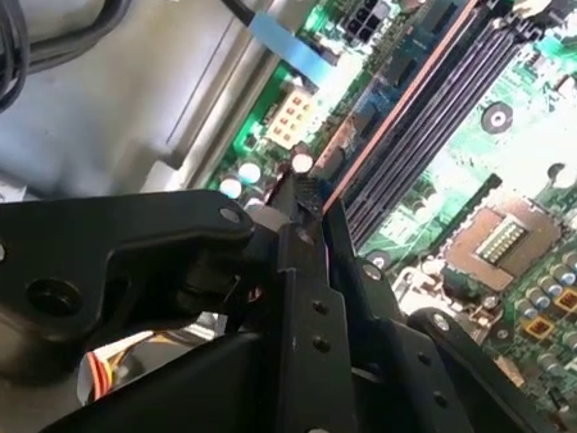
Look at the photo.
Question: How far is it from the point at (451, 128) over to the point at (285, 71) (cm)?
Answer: Roughly 6.5 cm

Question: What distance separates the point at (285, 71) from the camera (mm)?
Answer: Roughly 185 mm

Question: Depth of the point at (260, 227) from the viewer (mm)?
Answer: Roughly 123 mm

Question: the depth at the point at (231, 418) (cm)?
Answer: Roughly 6.9 cm

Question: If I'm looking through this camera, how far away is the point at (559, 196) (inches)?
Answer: Roughly 8.2 in

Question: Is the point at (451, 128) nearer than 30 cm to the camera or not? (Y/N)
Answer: Y

